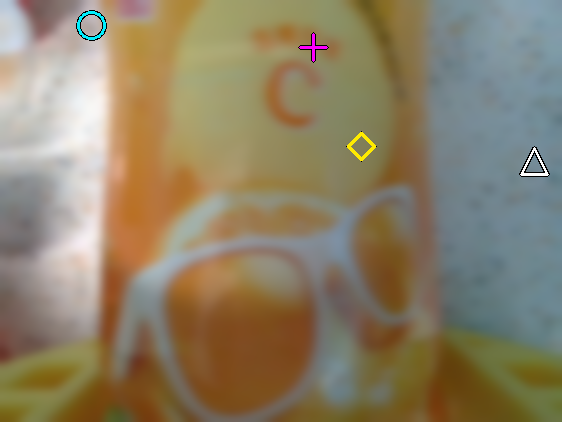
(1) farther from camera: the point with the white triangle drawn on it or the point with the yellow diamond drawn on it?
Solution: The point with the white triangle drawn on it.
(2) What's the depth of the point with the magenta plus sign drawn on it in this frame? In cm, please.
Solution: About 5.9 cm.
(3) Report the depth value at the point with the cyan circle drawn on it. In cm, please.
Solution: About 11.0 cm.
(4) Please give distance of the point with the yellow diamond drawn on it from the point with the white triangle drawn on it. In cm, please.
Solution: About 5.6 cm.
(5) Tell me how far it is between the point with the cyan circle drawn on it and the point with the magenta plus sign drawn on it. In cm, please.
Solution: About 9.0 cm.
